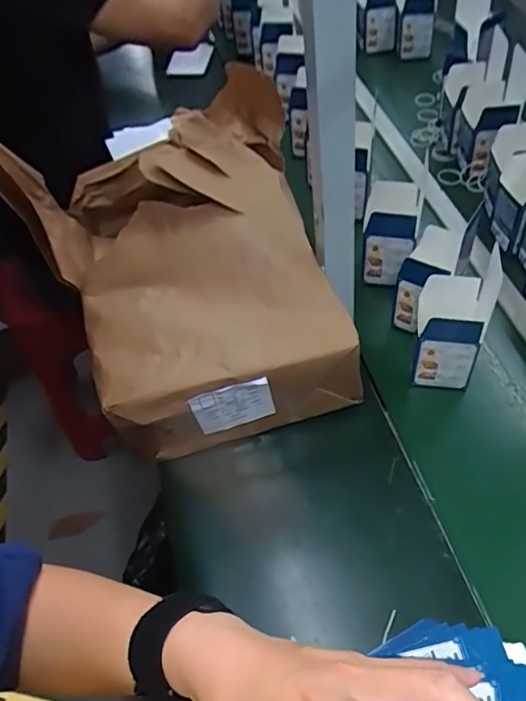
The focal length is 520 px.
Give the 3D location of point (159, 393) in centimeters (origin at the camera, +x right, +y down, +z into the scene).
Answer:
(-11.5, 5.8, 62.9)

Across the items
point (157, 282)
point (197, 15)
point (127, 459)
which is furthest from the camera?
point (127, 459)

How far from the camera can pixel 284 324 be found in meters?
0.68

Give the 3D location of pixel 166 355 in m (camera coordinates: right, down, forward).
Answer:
(-0.110, 0.017, 0.667)

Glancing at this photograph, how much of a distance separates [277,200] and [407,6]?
0.69m

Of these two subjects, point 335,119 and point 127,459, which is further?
point 127,459

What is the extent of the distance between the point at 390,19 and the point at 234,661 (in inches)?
53.37

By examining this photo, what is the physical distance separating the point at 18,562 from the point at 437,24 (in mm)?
1332

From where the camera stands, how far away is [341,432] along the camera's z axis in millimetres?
695

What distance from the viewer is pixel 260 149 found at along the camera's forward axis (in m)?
0.95

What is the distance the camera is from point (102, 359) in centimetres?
68.5

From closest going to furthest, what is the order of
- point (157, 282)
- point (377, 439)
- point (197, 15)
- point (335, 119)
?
1. point (335, 119)
2. point (377, 439)
3. point (157, 282)
4. point (197, 15)

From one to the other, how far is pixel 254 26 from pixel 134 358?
86.7 cm

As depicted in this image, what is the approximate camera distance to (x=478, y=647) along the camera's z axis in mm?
411

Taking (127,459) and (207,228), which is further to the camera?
(127,459)

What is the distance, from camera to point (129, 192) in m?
0.96

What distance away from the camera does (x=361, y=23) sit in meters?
1.27

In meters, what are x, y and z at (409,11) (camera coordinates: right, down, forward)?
(0.313, -0.651, 1.244)

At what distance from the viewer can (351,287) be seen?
0.72m

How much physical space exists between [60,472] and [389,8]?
1415 millimetres

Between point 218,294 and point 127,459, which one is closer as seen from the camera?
point 218,294

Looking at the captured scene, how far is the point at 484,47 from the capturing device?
101.7 centimetres

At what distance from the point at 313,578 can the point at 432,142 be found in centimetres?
88.4
